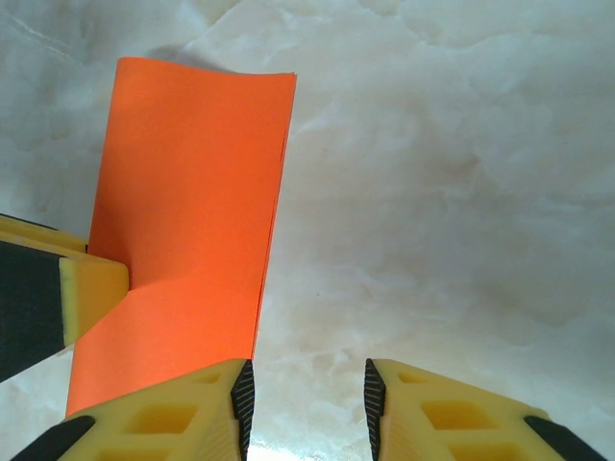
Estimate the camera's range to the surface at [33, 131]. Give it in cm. 23.7 centimeters from the camera.
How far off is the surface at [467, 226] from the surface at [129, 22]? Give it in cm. About 21.1 centimeters, straight-line.
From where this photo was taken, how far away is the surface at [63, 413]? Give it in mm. 206 millimeters.
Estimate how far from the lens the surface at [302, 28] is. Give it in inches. 6.6 inches.
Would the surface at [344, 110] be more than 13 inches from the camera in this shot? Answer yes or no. No
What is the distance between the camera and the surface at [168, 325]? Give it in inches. Close to 7.0 inches.
